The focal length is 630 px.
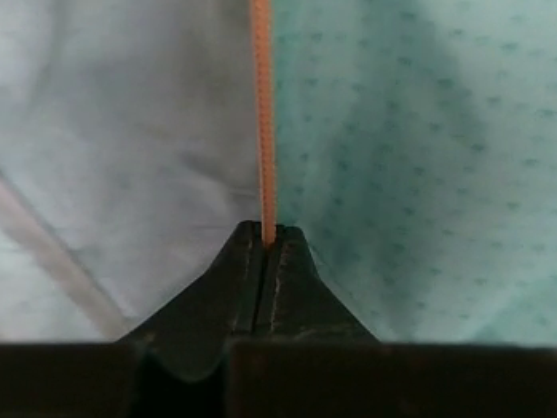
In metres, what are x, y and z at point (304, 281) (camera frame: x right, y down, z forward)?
(0.004, 0.012, 0.106)

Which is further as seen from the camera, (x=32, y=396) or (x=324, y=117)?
(x=324, y=117)

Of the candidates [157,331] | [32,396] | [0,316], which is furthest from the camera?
[0,316]

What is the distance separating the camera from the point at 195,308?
94 millimetres

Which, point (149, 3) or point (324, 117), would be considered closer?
point (149, 3)

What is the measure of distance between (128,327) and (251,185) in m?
0.06

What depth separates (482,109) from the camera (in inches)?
4.92

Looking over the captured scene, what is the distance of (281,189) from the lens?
0.15 metres

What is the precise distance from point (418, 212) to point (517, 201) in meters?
0.02

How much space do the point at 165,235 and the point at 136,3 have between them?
57mm

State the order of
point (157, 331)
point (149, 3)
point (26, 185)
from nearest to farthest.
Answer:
1. point (157, 331)
2. point (149, 3)
3. point (26, 185)

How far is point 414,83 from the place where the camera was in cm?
12.6

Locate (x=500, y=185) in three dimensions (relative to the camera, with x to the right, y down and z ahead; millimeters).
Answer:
(48, -5, 135)

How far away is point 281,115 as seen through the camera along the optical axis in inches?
5.28

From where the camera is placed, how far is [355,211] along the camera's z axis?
151 millimetres

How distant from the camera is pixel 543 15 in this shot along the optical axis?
11.3 cm

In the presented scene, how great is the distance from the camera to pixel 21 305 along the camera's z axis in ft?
0.52

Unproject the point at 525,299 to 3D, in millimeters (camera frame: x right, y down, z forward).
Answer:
(66, 24, 166)

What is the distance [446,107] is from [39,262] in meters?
0.10

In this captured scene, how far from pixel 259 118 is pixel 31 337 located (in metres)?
0.09

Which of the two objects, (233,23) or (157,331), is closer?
(157,331)

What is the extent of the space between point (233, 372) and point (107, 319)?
136 mm

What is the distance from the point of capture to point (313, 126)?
5.42 inches
